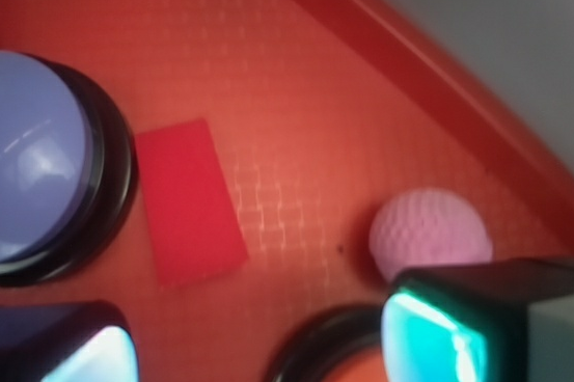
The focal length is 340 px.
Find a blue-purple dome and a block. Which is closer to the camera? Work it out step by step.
Blue-purple dome: at (10, 158), depth ≈ 9.7 cm
Block: at (189, 201), depth ≈ 12.1 cm
Compare the depths: 9.7 < 12.1
Closer to the camera: blue-purple dome
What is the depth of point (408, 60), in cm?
15.0
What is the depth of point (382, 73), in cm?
15.6
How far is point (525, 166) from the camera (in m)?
0.150
